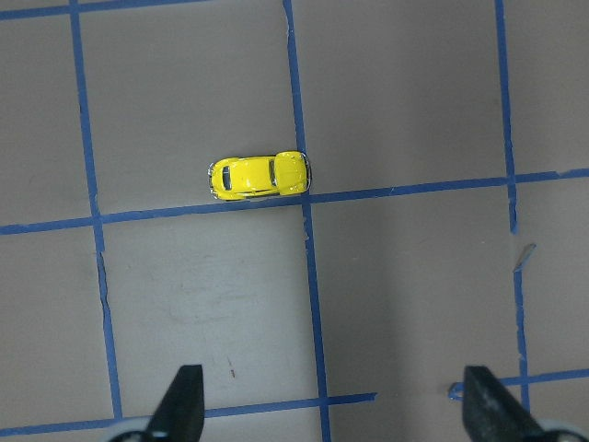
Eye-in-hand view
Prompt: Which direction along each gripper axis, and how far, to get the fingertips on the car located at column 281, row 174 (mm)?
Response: 32 mm left, then 75 mm up, then 312 mm forward.

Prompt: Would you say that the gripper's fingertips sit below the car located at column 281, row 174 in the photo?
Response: Yes.

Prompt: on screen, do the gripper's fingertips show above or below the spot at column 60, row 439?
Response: Above.

